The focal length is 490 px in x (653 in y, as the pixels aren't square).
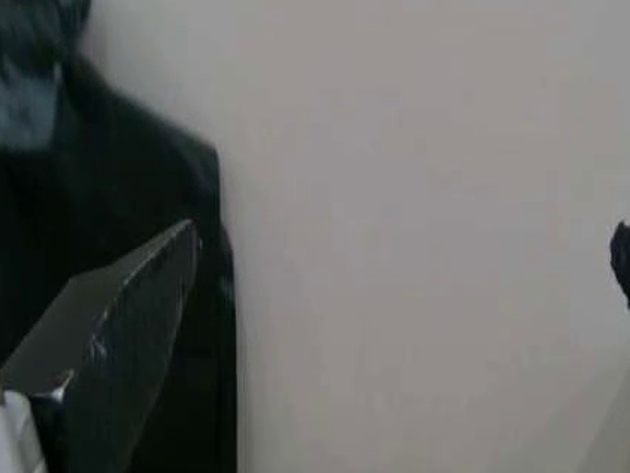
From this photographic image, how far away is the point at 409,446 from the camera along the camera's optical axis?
0.473m

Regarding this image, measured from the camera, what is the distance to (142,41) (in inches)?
15.84

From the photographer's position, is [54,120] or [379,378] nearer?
[54,120]

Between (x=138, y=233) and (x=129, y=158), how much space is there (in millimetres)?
46

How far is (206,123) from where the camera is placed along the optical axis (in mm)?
415

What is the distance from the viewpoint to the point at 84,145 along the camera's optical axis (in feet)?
1.250

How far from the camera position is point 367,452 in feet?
1.557

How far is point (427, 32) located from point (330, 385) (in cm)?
25.5

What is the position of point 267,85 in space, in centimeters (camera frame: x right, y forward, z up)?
(-3.9, 40.9, 9.5)

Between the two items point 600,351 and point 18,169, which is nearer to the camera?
point 18,169

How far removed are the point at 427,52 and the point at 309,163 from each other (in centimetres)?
12.2

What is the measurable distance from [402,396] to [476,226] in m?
0.141

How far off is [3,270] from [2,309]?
0.026 meters

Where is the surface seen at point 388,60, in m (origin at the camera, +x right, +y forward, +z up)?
(0.063, 0.404, 0.111)

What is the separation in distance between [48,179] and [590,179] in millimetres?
452

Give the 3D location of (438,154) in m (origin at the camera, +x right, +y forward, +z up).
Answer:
(0.108, 0.419, 0.054)

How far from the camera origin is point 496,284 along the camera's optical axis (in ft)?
1.449

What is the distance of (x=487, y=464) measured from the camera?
478 millimetres

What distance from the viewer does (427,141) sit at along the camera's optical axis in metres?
0.417

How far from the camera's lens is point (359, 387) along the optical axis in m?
0.461

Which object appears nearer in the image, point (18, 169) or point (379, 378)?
point (18, 169)
